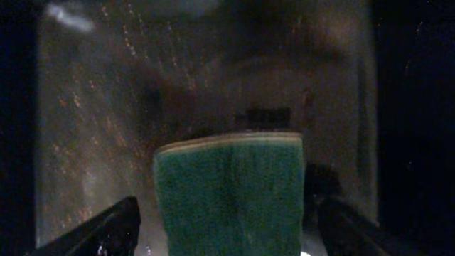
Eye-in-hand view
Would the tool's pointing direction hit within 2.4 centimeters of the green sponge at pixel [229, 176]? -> yes
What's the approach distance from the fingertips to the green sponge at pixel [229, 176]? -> about 6 millimeters
